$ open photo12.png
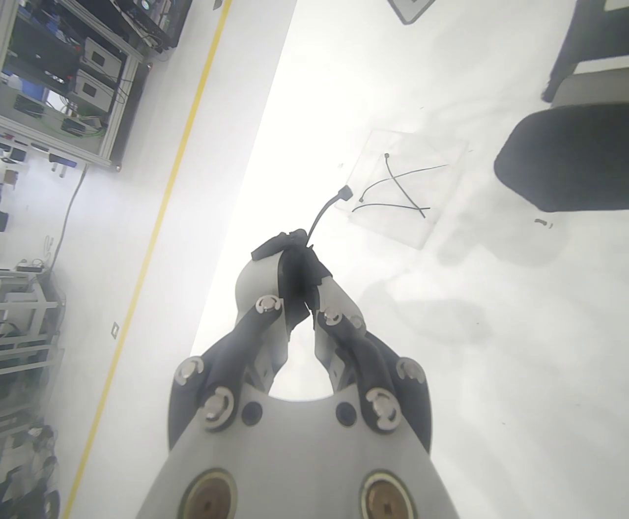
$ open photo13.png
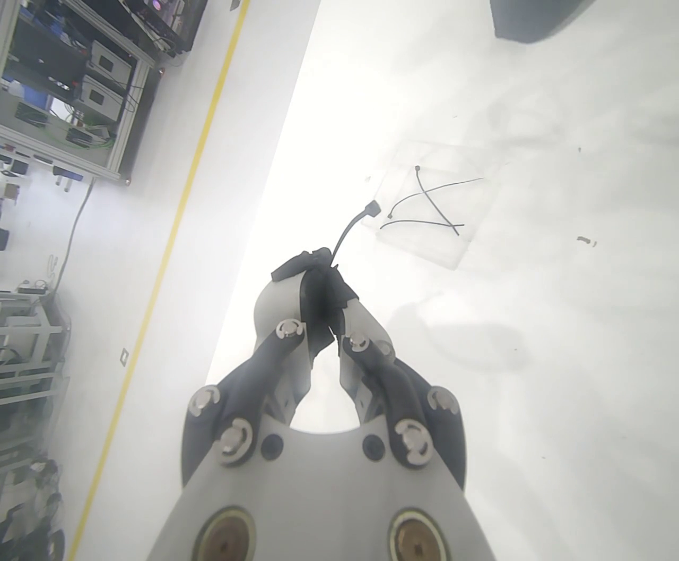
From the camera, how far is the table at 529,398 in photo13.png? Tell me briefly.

7.4 in from the camera.

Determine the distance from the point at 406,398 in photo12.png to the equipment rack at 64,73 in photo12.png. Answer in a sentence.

My estimate is 140.1 in.

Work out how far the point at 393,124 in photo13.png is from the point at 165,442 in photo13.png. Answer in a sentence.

It's about 83.5 in.

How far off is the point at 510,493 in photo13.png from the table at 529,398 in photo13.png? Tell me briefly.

About 3.0 in, straight-line.

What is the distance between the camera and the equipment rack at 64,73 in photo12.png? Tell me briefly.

About 82.3 in.

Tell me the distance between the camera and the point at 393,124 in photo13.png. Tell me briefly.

Looks like 11.5 in.

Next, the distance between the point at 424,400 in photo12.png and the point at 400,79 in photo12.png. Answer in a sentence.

That's roughly 13.7 in.

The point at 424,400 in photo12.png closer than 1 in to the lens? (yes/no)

no

